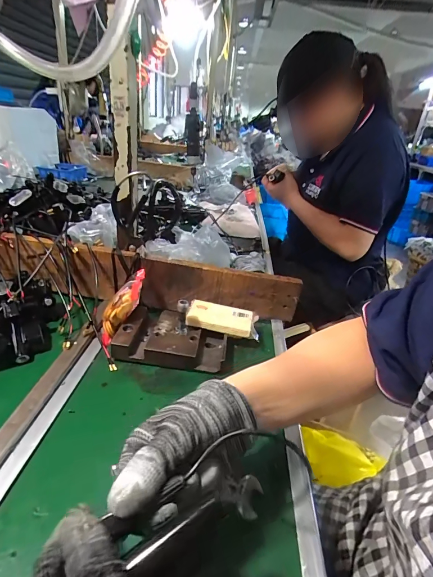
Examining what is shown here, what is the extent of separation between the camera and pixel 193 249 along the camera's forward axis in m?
0.527

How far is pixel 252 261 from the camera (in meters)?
0.738

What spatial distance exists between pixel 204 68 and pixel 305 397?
1.661 metres

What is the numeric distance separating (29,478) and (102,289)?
0.294 meters

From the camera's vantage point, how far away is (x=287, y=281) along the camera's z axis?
51.3 cm

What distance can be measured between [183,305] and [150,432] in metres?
0.228

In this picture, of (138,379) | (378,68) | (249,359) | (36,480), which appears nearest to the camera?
(36,480)

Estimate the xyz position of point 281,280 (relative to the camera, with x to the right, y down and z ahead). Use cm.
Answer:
(10.0, -1.2, 51.2)

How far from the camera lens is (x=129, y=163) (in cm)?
48.3

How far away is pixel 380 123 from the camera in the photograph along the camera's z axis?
0.762 meters

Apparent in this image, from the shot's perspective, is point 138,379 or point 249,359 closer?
point 138,379

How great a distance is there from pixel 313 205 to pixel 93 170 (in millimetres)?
1120

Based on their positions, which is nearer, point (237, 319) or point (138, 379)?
point (138, 379)

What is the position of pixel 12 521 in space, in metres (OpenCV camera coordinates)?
(-0.164, 0.187, 0.267)

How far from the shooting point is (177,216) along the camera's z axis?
1006mm

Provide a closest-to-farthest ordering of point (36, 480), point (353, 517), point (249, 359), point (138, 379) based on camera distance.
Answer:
point (36, 480)
point (353, 517)
point (138, 379)
point (249, 359)

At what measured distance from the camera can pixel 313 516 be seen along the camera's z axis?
27.9 cm

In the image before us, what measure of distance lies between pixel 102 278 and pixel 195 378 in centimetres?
23.2

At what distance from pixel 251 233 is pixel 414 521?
0.896m

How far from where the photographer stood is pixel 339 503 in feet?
1.242

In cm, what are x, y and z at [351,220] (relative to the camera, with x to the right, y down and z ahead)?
(31.5, -15.9, 77.5)

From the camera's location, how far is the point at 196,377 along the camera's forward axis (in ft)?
1.403

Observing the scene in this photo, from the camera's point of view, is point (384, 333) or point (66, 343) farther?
point (66, 343)
